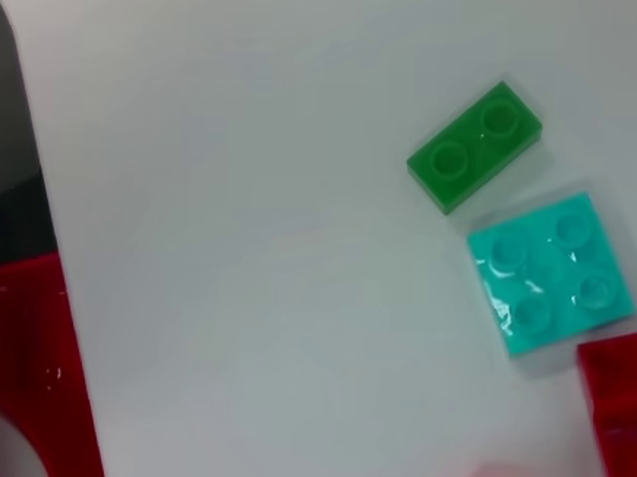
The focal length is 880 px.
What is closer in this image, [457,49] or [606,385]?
[606,385]

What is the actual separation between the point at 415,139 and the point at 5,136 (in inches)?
26.98

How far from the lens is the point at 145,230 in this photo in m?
0.24

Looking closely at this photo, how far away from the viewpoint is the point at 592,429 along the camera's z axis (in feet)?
0.69

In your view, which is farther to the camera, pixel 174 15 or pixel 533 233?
pixel 174 15

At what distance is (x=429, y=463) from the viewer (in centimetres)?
21.4

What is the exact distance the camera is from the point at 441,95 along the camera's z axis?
0.23 m

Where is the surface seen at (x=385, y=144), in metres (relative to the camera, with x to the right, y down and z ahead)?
(0.017, -0.024, 0.231)

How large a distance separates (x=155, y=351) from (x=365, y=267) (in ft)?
0.19

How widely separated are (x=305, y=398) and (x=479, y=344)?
0.05m

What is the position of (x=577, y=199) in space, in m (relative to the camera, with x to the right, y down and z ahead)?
(0.062, -0.009, 0.212)

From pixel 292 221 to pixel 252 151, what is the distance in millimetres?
22

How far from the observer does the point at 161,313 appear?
0.23 meters

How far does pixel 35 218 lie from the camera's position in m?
0.97

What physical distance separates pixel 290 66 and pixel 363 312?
6.8 centimetres

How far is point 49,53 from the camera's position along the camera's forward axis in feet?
0.82

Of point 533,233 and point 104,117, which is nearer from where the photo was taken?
point 533,233

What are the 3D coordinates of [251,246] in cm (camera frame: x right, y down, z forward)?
(-1.7, 0.2, 23.1)

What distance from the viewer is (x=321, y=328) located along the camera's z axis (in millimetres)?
225

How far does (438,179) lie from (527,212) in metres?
0.02

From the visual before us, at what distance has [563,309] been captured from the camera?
0.21m
